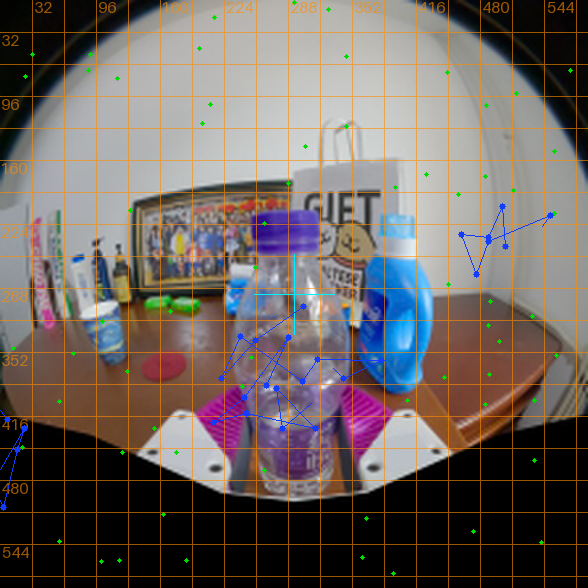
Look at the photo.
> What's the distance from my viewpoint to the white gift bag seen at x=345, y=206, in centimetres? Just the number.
43.0
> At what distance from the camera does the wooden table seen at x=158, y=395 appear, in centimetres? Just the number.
27.4
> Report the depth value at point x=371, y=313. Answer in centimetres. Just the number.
32.2
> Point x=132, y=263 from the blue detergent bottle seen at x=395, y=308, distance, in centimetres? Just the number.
87.8
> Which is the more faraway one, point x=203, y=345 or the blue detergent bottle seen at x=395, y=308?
point x=203, y=345
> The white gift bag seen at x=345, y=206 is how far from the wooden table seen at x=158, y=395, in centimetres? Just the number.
47.5
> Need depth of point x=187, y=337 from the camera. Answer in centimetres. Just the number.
44.5
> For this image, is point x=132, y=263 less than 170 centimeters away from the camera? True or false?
True.
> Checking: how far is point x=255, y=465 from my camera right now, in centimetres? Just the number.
18.7
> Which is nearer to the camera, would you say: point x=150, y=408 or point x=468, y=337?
point x=150, y=408
